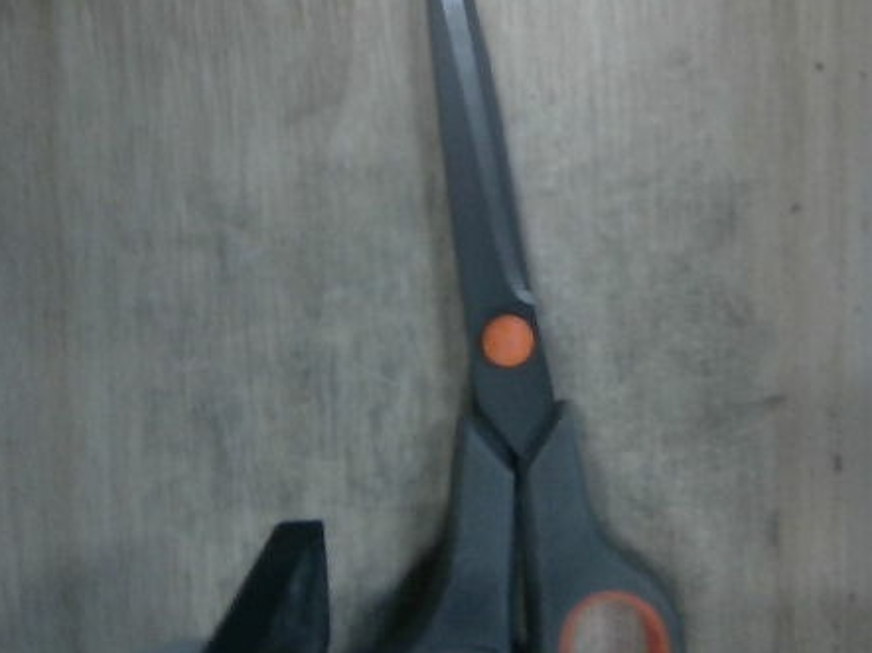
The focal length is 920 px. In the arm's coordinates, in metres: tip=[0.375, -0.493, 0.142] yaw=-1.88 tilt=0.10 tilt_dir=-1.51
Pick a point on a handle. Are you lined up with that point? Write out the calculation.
Handle: at (577, 573)
Spot straight below the gripper: (577, 475)
Gap right in the image: about -0.001 m
Gap up in the image: about -0.019 m
Image right, in the arm's axes = (cos(yaw), sin(yaw)) = (cos(-1.88), sin(-1.88)) = (-0.304, -0.953)
Image up, in the arm's axes = (-sin(yaw), cos(yaw)) = (0.953, -0.304)
Move = gap right * image right + gap up * image up = -0.001 * (-0.304, -0.953) + (-0.019) * (0.953, -0.304) = (-0.018, 0.007) m
Goal = tip + move = (0.375, -0.493) + (-0.018, 0.007) = (0.357, -0.486) m
Distance to move = sqrt((-0.018)^2 + 0.007^2) = 0.019 m
Lined up (within 0.02 m)? 0.019 < 0.02, so yes
